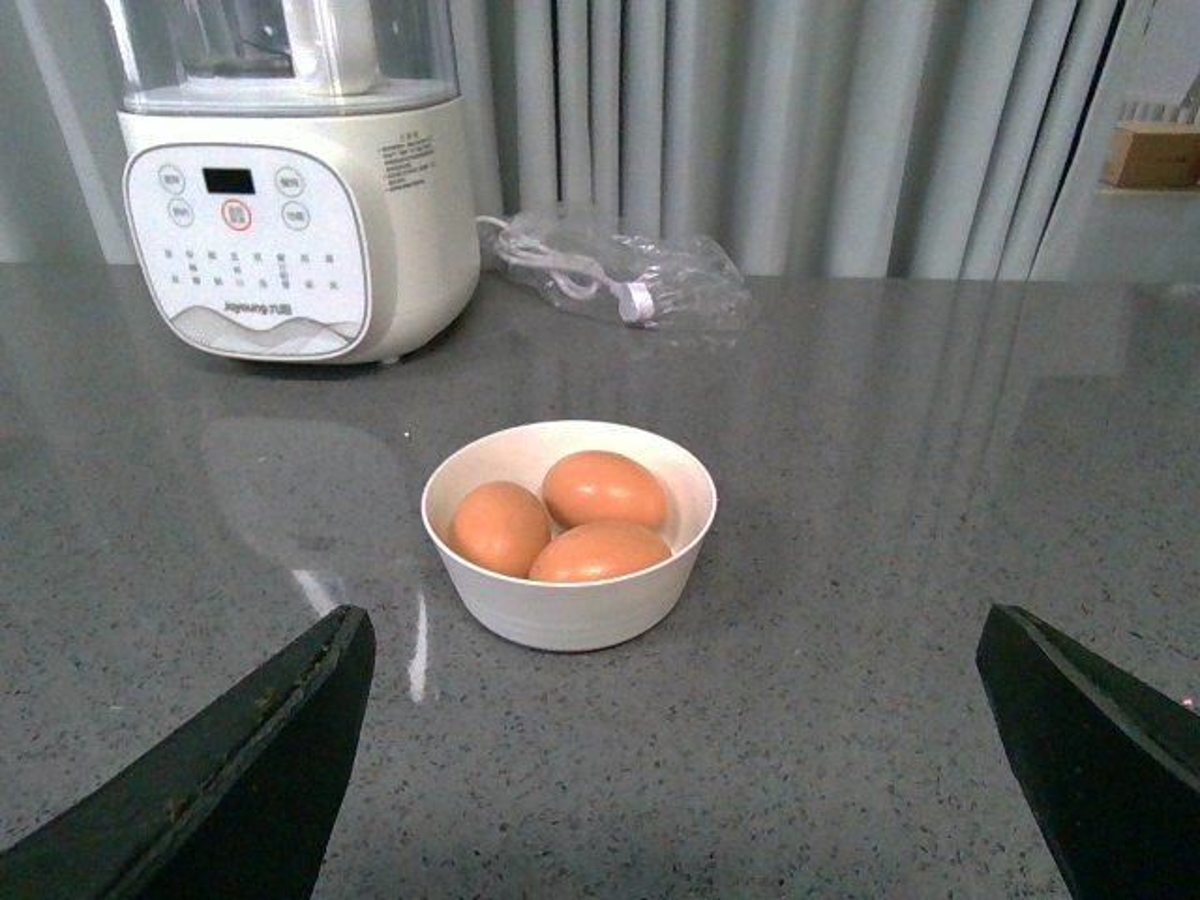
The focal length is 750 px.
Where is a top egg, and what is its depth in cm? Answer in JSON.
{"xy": [593, 486], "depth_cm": 32.1}
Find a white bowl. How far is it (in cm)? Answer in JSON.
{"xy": [593, 614], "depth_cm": 26.9}
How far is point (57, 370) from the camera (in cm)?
52.1
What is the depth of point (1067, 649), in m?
0.09
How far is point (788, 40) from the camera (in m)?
0.62
